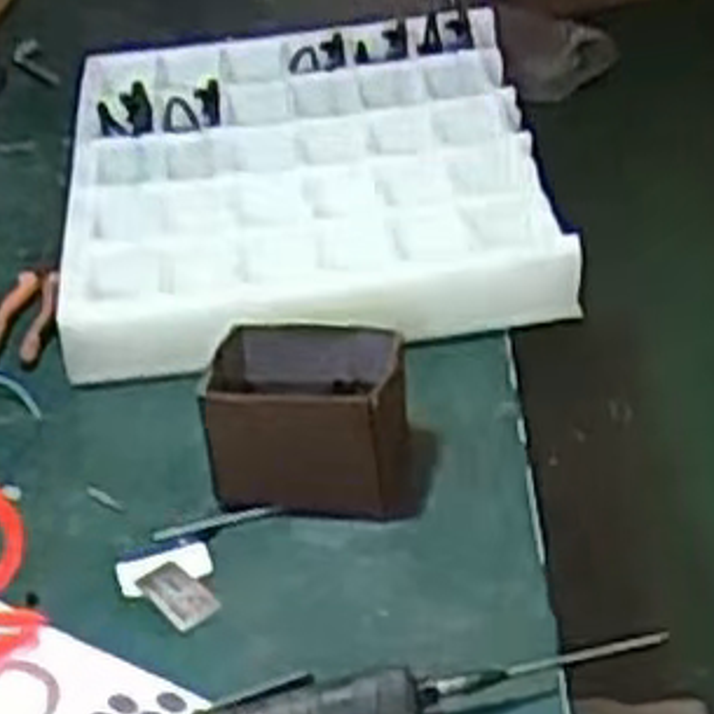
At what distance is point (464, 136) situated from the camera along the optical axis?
1.43 m

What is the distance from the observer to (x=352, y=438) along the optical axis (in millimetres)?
1085

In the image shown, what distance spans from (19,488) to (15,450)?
39mm

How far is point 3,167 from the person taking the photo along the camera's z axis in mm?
1533

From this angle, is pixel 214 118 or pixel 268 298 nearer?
pixel 268 298

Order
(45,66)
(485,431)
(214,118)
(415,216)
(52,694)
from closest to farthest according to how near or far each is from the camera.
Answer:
(52,694)
(485,431)
(415,216)
(214,118)
(45,66)

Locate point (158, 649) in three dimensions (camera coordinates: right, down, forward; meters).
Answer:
(-0.135, 0.199, 1.035)

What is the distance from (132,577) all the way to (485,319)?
1.341 feet

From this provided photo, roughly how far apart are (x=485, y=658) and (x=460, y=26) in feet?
2.72

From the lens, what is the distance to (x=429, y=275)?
4.253 feet

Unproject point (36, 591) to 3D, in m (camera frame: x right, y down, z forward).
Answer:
(-0.226, 0.165, 1.077)

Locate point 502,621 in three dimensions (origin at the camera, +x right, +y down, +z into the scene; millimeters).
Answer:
(98, 180, 1039)

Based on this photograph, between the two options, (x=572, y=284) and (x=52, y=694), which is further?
(x=572, y=284)

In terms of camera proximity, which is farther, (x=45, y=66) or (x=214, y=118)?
(x=45, y=66)

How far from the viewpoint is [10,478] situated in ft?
3.85

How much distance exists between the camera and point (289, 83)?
152.6cm

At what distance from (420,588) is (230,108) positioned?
605 millimetres

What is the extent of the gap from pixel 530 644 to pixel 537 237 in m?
0.41

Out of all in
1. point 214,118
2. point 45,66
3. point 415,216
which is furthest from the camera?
point 45,66

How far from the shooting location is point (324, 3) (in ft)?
7.21

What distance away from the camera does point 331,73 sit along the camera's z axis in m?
1.57

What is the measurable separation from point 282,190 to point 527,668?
549mm

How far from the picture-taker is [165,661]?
3.366 ft
